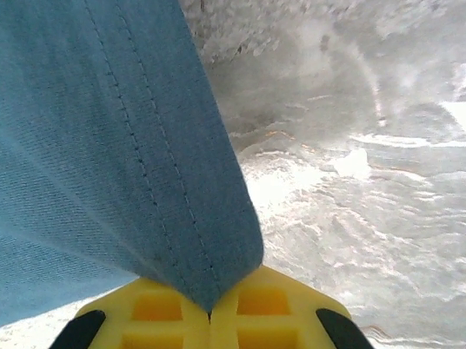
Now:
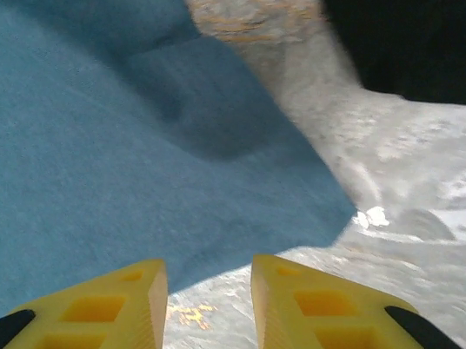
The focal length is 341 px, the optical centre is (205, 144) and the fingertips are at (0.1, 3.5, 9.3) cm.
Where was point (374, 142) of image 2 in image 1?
[371, 12]
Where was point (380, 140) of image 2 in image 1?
[379, 8]
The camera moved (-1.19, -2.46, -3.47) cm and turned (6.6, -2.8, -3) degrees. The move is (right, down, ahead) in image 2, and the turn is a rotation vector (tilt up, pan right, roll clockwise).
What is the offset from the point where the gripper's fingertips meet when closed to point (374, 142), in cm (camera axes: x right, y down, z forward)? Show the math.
Match in image 1: (371, 12)
Lens distortion: small
Corrected for the turn = (371, 12) rotated by (-6.6, 2.8, 3) degrees = (391, 62)
Shift in y = 62 - 142 = -80 px
Pixels from centre = 62 - 144 = -82 px
Depth = (focal length * move down - pixels from centre * move ahead) / shift = (341 * (-2.46) - (-82) * (-3.47)) / (-80) = (-838.86 - 284.54) / (-80) = -1123.4 / (-80) = 14.0 cm
Right of the camera = (x - centre x) * depth / focal length = (374 - 205) * 14.0 / 341 = 6.9 cm
Down from the camera = (y - centre y) * depth / focal length = (142 - 144) * 14.0 / 341 = -0.1 cm
Offset = (right, down, depth) - fingertips = (6.9, -0.1, 14.0) - (0.1, 3.5, 9.3) = (6.8, -3.6, 4.7) cm
Between the fingers? no
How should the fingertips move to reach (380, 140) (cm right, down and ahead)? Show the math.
Match in image 1: (379, 8)
Lens distortion: small
Corrected for the turn = (379, 8) rotated by (-6.6, 2.8, 3) degrees = (399, 58)
Shift in y = 58 - 140 = -82 px
Pixels from centre = 58 - 144 = -86 px
Depth = (focal length * move down - pixels from centre * move ahead) / shift = (341 * (-2.46) - (-86) * (-3.47)) / (-82) = (-838.86 - 298.42) / (-82) = -1137.28 / (-82) = 13.9 cm
Right of the camera = (x - centre x) * depth / focal length = (380 - 205) * 13.9 / 341 = 7.1 cm
Down from the camera = (y - centre y) * depth / focal length = (140 - 144) * 13.9 / 341 = -0.2 cm
Offset = (right, down, depth) - fingertips = (7.1, -0.2, 13.9) - (0.1, 3.5, 9.3) = (7.0, -3.7, 4.6) cm
Between the fingers? no
